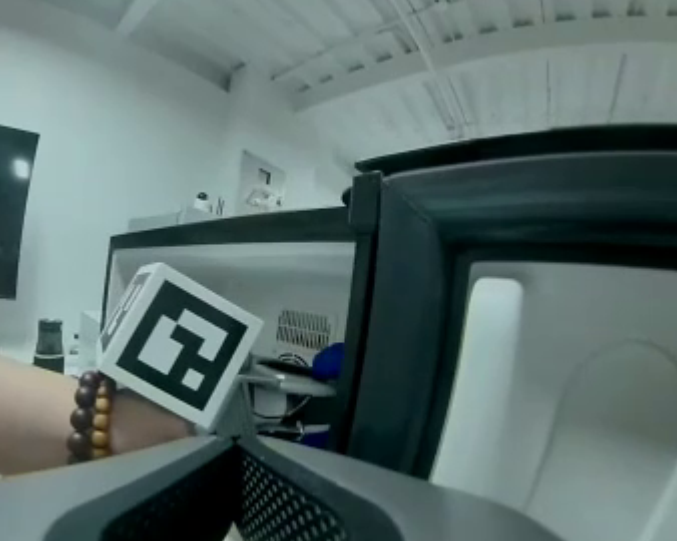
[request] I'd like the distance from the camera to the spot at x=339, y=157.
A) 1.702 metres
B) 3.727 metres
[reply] B
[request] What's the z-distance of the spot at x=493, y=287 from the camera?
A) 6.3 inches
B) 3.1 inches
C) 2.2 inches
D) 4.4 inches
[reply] B
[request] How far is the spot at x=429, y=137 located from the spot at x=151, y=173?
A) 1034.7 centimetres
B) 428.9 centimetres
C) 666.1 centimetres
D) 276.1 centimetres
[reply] D
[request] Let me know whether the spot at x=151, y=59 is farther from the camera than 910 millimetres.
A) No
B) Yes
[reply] B
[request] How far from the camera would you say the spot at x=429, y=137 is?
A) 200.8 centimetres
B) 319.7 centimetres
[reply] B
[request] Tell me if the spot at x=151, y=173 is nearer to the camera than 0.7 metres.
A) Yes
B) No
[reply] B
